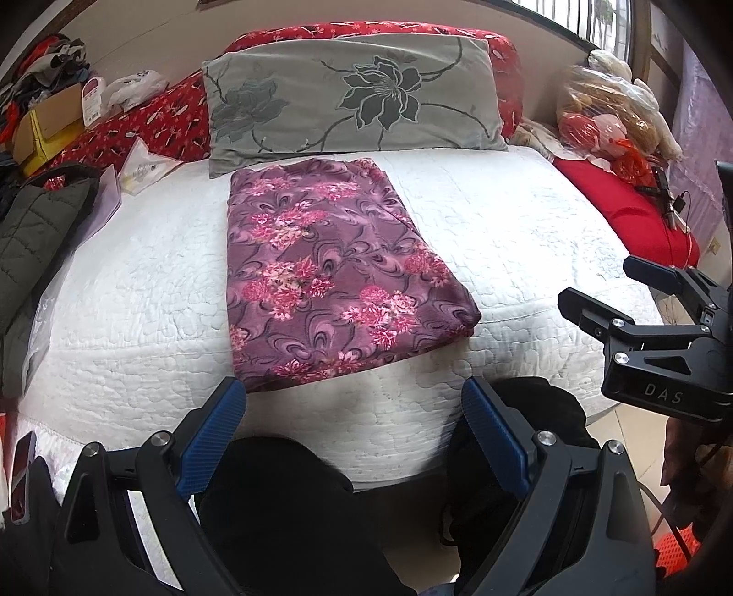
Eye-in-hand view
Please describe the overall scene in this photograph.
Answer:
The photograph shows a bed with a light quilted cover in a room with a barred window. A folded floral fabric lies in the middle of the bed, with a long decorated pillow behind it and assorted clothing and bags on either side. Black gripper devices are visible in the foreground and at the right.
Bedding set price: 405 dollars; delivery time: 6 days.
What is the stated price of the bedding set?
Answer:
The stated price of the bedding set is 405 dollars.
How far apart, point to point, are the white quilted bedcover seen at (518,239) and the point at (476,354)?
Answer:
Around 6.1 inches
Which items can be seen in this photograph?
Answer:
A bed, a folded purple floral fabric, a long grey pillow, red patterned bedding, clothing, plastic bags, a box and black grippers are in view.
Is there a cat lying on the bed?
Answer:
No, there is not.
